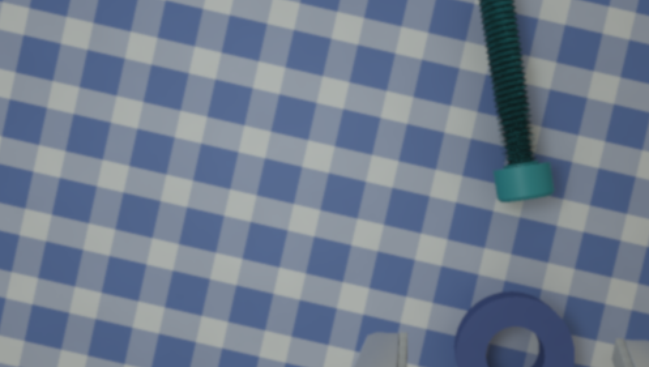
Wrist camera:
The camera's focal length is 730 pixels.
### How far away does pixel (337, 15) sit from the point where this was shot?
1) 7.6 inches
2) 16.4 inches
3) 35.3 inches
2

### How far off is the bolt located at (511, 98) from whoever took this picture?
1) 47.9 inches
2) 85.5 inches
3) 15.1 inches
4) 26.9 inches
3

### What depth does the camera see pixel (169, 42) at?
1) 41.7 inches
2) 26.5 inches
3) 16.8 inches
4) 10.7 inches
3

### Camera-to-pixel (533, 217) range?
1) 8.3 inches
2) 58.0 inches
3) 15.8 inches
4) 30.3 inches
3

